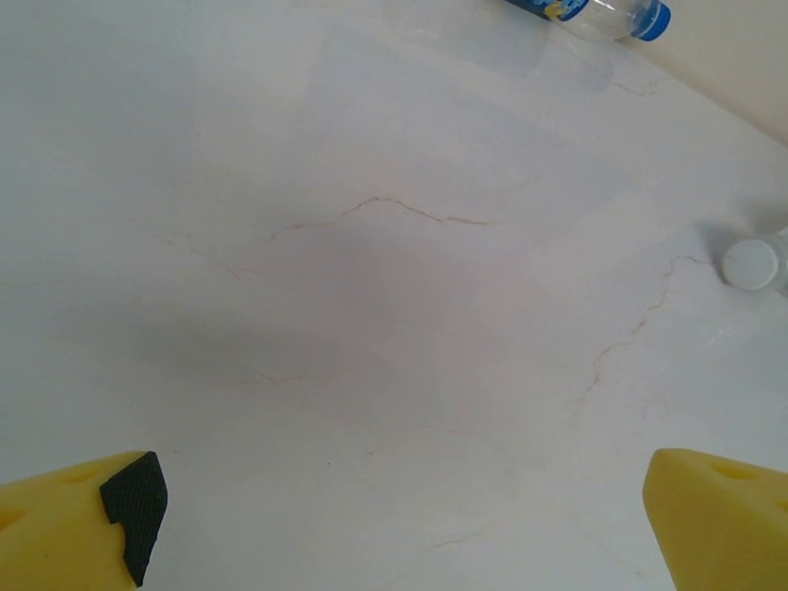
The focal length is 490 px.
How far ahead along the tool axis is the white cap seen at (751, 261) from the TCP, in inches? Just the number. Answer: 10
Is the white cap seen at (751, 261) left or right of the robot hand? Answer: right
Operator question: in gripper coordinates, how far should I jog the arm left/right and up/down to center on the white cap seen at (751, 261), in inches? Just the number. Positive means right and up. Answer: [10, -2]
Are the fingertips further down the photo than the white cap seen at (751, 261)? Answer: yes
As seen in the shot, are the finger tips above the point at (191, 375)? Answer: no
